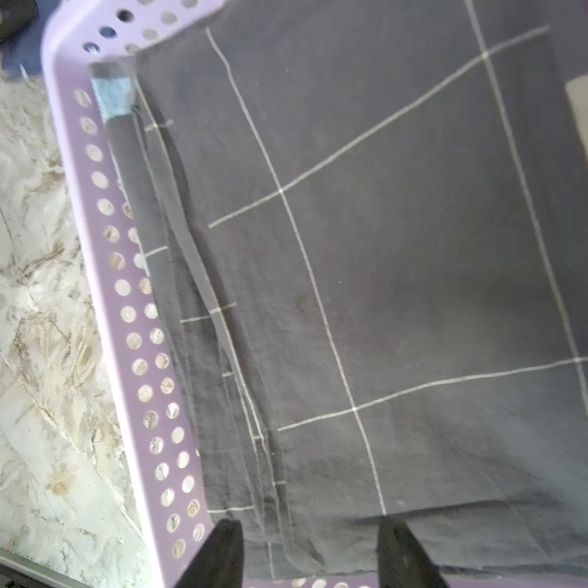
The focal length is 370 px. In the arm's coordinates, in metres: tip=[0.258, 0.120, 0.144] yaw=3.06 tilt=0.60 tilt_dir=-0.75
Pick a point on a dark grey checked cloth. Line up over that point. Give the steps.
Dark grey checked cloth: at (350, 156)
Where the gripper would land: (397, 435)
Offset right in the picture ≈ -0.020 m
Offset up in the picture ≈ 0.110 m
Picture right, in the arm's axes = (cos(yaw), sin(yaw)) = (cos(3.06), sin(3.06)) = (-0.997, 0.082)
Picture up, in the arm's axes = (-sin(yaw), cos(yaw)) = (-0.082, -0.997)
Move = offset right · picture right + offset up · picture up = -0.020 · (-0.997, 0.082) + 0.110 · (-0.082, -0.997) = (0.011, -0.111) m
Goal = tip + move = (0.258, 0.120) + (0.011, -0.111) = (0.269, 0.009) m
Distance to move = √(0.011² + (-0.111)²) = 0.112 m
Lined up before the move (within 0.02 m)? 0.112 ≥ 0.02, so no
